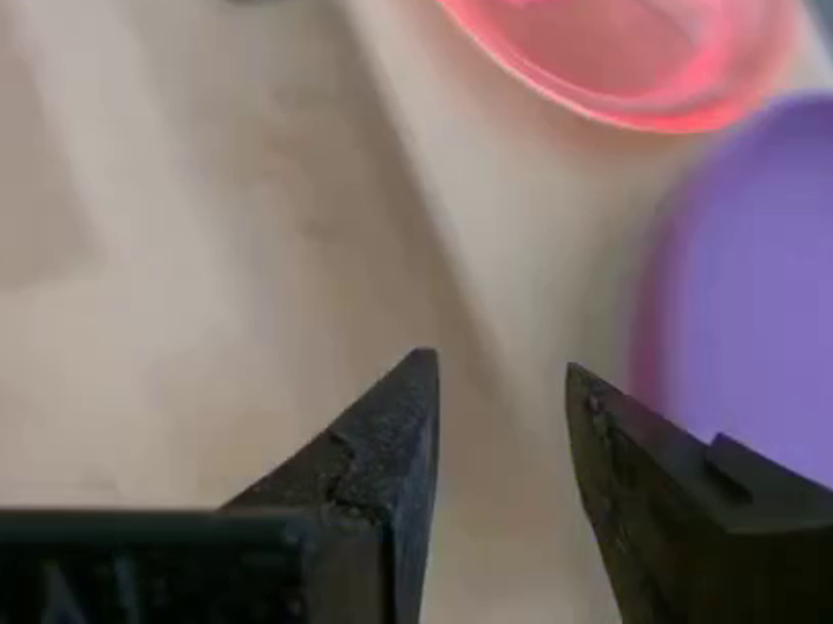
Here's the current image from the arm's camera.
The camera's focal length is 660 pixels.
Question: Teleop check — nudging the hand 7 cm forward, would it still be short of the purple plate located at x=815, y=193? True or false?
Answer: True

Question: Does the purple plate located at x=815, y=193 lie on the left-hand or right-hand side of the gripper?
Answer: right

